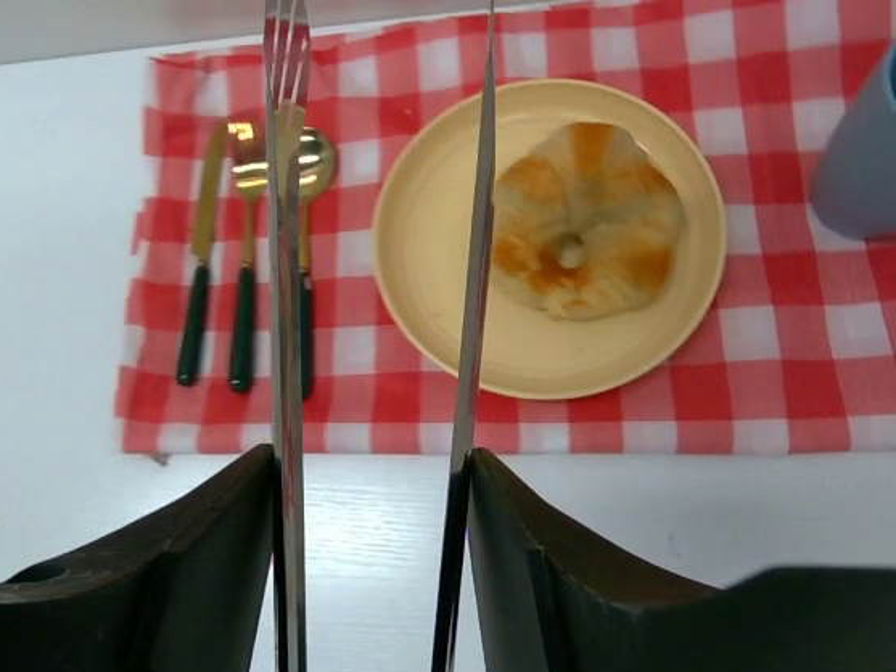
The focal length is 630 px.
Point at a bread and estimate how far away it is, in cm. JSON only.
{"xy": [591, 217], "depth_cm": 35.1}
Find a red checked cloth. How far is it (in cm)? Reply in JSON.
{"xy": [787, 370], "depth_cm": 34.2}
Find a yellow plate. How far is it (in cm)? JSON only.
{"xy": [536, 357], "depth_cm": 36.7}
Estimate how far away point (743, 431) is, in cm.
33.9
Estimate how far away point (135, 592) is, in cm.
7.0
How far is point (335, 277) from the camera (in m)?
0.406
